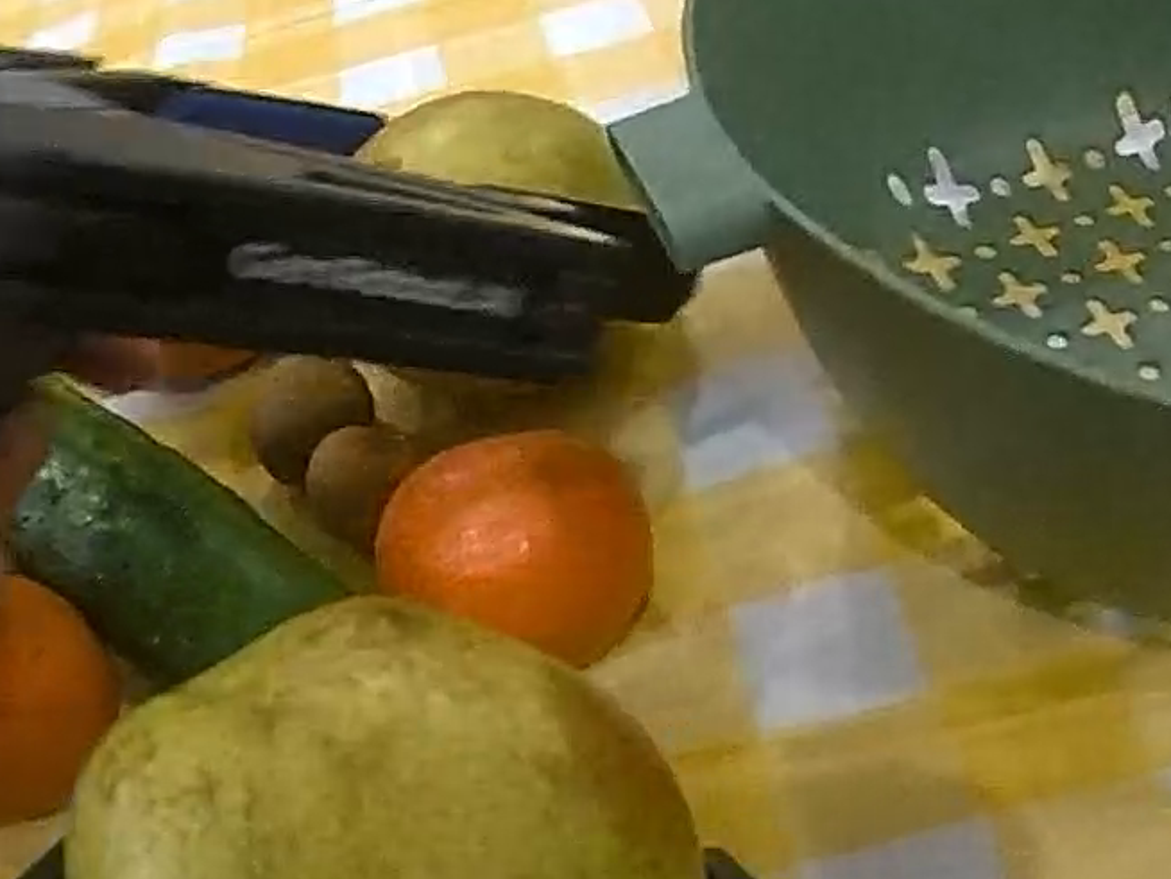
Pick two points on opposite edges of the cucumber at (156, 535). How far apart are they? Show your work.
Actual size ≈ 3.4 cm
Edge pixels: (89, 620), (207, 473)
Apparent size = sqrt((207 - 89)^2 + (620 - 473)^2) = 189 px
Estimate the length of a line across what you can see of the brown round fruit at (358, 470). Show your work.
Actual size ≈ 2.2 cm
Edge pixels: (326, 531), (382, 427)
Apparent size = sqrt((382 - 326)^2 + (531 - 427)^2) = 118 px
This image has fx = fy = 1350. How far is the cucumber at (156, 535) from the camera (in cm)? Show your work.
Distance from the camera = focal length * actual size / apparent size = 1350 * 3.4 / 189 = 24.3 cm
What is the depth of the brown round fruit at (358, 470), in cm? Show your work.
Distance from the camera = focal length * actual size / apparent size = 1350 * 2.2 / 118 = 25.2 cm
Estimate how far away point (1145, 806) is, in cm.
17.9
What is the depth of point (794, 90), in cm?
22.5
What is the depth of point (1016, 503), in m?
0.173
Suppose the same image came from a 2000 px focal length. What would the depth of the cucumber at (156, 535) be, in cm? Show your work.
Distance from the camera = focal length * actual size / apparent size = 2000 * 3.4 / 189 = 36.0 cm
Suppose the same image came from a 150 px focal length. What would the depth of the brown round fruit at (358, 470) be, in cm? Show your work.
Distance from the camera = focal length * actual size / apparent size = 150 * 2.2 / 118 = 2.8 cm
